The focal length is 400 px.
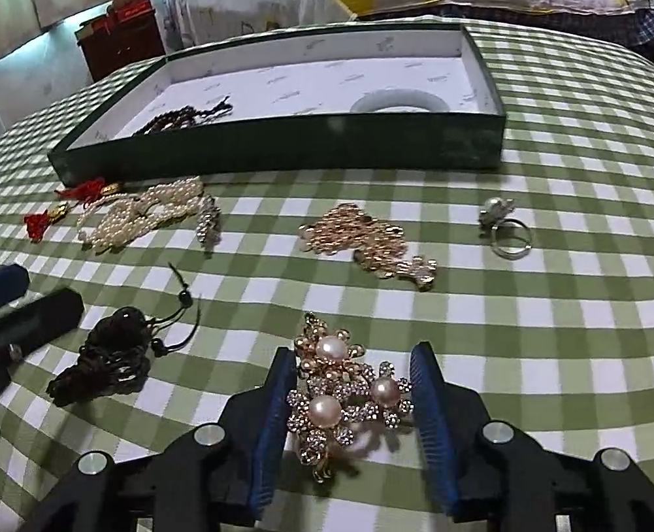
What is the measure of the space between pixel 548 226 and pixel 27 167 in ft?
1.610

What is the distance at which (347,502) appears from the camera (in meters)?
0.107

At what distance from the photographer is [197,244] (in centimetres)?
20.3

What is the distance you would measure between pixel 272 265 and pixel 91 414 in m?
0.107

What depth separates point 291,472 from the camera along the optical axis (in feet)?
0.382

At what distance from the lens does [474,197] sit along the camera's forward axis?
0.643 ft

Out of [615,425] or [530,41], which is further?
[530,41]

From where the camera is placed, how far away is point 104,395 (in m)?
0.146

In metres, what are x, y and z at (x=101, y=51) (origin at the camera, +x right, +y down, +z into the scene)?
(-1.260, -1.160, 1.713)

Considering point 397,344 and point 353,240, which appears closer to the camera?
point 397,344

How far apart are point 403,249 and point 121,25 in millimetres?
2298

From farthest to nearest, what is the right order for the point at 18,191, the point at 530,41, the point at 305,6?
the point at 305,6, the point at 530,41, the point at 18,191

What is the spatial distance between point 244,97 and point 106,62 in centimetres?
208.1

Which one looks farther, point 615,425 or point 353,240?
point 353,240

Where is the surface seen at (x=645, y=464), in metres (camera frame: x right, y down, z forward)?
(0.106, 0.068, 0.090)

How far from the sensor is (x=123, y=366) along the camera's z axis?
0.483 ft

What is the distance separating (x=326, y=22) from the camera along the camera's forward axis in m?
0.566

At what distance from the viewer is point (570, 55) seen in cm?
33.7

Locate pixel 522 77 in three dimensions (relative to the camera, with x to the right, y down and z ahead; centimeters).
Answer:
(17.5, -17.1, 30.2)

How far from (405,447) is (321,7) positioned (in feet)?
2.119

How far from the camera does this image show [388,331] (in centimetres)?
15.0

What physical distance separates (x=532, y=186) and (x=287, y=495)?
191mm

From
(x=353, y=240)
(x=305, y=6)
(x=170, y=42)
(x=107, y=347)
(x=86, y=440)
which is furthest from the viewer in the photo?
(x=170, y=42)
